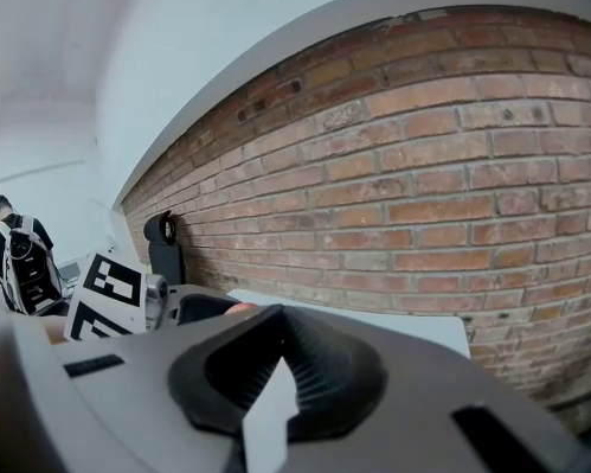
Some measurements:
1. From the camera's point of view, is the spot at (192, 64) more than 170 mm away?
yes
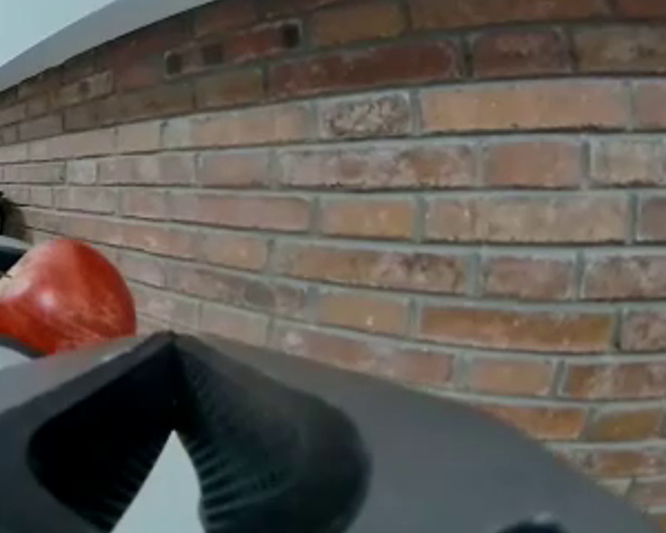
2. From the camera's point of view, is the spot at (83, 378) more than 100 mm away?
no
